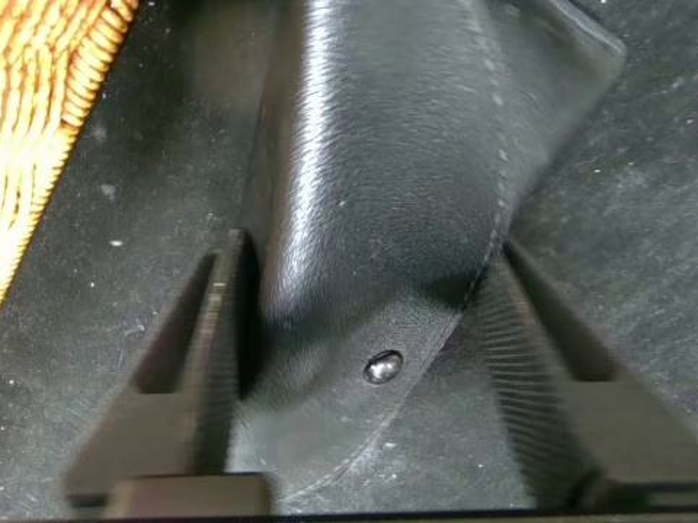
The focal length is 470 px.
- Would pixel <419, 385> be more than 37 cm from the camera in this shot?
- Nope.
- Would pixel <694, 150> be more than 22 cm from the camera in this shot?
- Nope.
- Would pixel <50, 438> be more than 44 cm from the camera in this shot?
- Nope.
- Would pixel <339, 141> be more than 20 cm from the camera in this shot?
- Nope.
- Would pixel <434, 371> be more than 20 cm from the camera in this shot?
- Nope.
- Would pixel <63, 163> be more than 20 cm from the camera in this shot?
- Nope.
